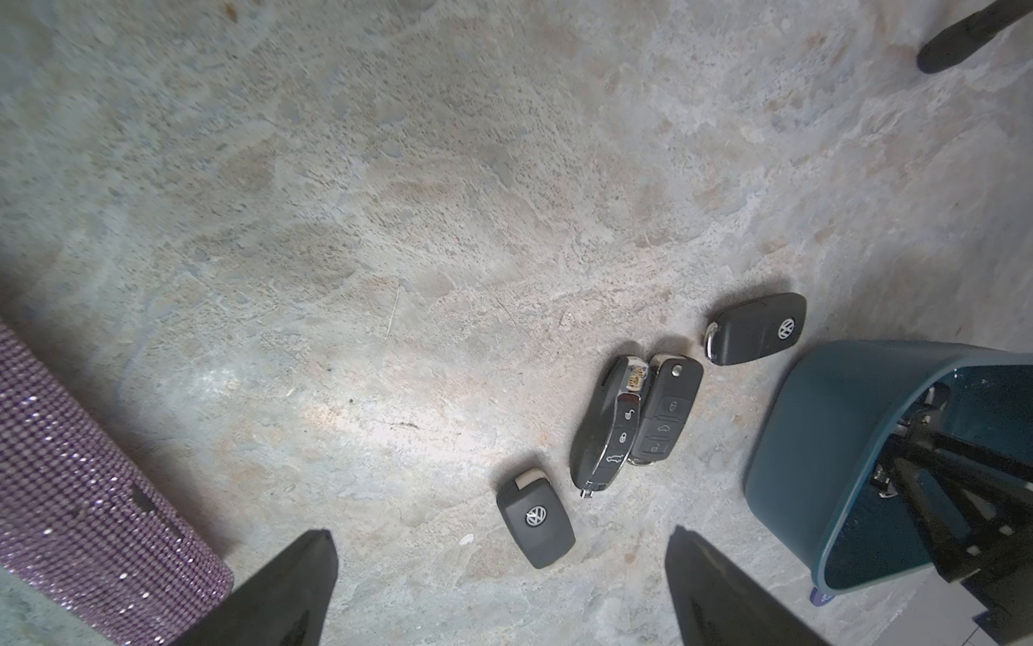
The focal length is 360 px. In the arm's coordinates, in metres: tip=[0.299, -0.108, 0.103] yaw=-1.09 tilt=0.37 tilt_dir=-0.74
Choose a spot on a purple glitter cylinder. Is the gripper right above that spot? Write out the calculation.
Purple glitter cylinder: pixel (83, 503)
Spot straight below the gripper: (438, 386)
Error right in the image ≈ -0.120 m
Error up in the image ≈ -0.006 m
Image right, in the arm's axes = (cos(yaw), sin(yaw)) = (cos(-1.09), sin(-1.09)) = (0.462, -0.887)
Image up, in the arm's axes = (-sin(yaw), cos(yaw)) = (0.887, 0.462)
Move = error right · image right + error up · image up = -0.120 · (0.462, -0.887) + (-0.006) · (0.887, 0.462) = (-0.061, 0.104) m
Goal = tip + move = (0.299, -0.108) + (-0.061, 0.104) = (0.238, -0.004) m
Length of the move = √((-0.061)² + 0.104²) = 0.121 m
Lined up (within 0.02 m)? 0.121 ≥ 0.02, so no
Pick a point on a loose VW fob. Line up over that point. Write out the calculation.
Loose VW fob: pixel (536, 521)
Spot straight below the gripper: (438, 386)
Error right in the image ≈ 0.047 m
Error up in the image ≈ -0.079 m
Image right, in the arm's axes = (cos(yaw), sin(yaw)) = (cos(-1.09), sin(-1.09)) = (0.462, -0.887)
Image up, in the arm's axes = (-sin(yaw), cos(yaw)) = (0.887, 0.462)
Move = error right · image right + error up · image up = 0.047 · (0.462, -0.887) + (-0.079) · (0.887, 0.462) = (-0.048, -0.078) m
Goal = tip + move = (0.299, -0.108) + (-0.048, -0.078) = (0.251, -0.186) m
Length of the move = √((-0.048)² + (-0.078)²) = 0.092 m
Lined up already (within 0.02 m)? 0.092 ≥ 0.02, so no
